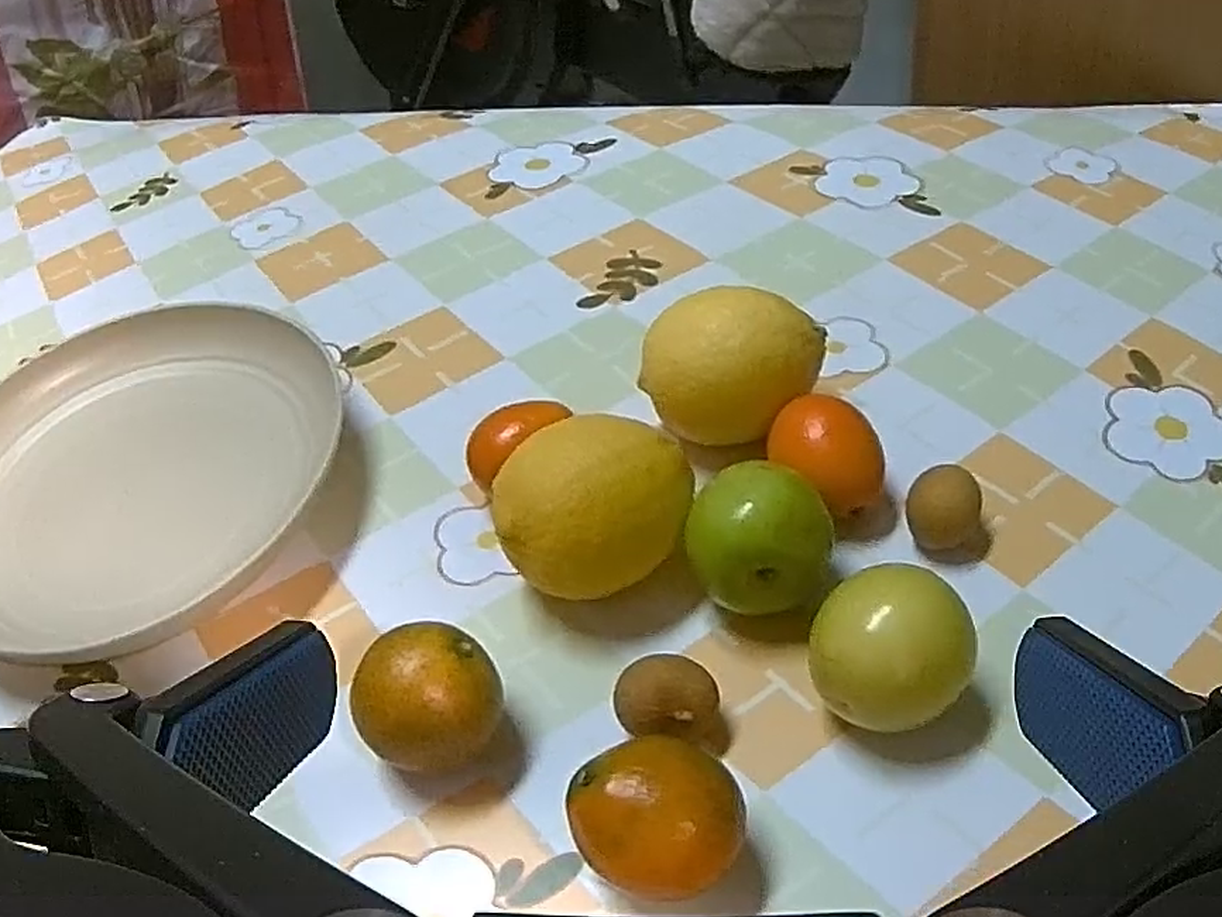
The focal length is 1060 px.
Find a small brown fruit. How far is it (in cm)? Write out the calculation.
Pixel: (947, 500)
Opposite edges: (943, 464), (943, 553)
Apparent span = 553 - 464 = 89 px
Physical span: about 2.9 cm
Depth = focal length * physical span / apparent span = 1060 * 2.9 / 89 = 34.5 cm
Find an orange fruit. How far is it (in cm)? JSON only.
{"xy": [656, 817], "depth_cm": 23.9}
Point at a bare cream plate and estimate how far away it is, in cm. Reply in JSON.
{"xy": [131, 474], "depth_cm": 39.1}
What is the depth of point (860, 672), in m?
0.274
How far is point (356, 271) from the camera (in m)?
0.504
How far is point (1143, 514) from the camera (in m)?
0.349
